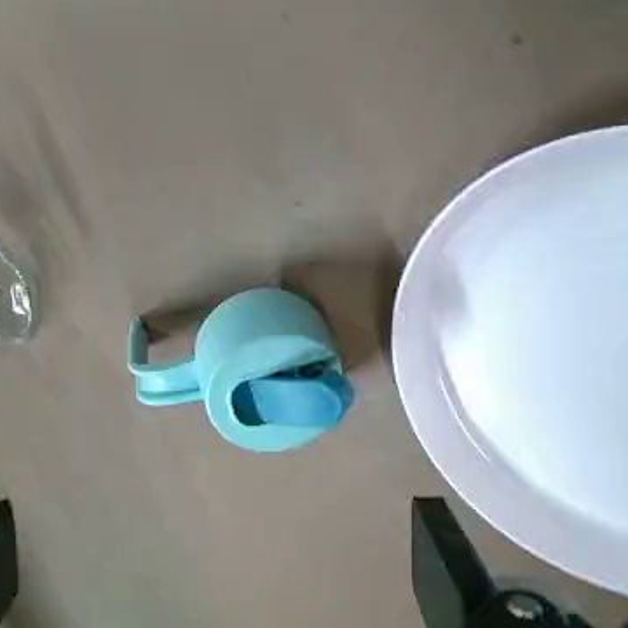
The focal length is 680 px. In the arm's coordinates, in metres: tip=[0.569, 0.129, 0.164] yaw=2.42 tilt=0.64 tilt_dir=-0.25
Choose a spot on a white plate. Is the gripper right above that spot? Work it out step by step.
White plate: at (604, 316)
Where the gripper would land: (438, 285)
Error right in the image ≈ 0.060 m
Error up in the image ≈ 0.000 m
Image right, in the arm's axes = (cos(yaw), sin(yaw)) = (cos(2.42), sin(2.42)) = (-0.751, 0.661)
Image up, in the arm's axes = (-sin(yaw), cos(yaw)) = (-0.661, -0.751)
Move = error right × image right + error up × image up = 0.060 × (-0.751, 0.661) + 0.000 × (-0.661, -0.751) = (-0.045, 0.040) m
New position = tip + move = (0.569, 0.129) + (-0.045, 0.040) = (0.524, 0.169) m
Length of the move = √((-0.045)² + 0.040²) = 0.060 m
Lined up (within 0.02 m)? 0.060 ≥ 0.02, so no
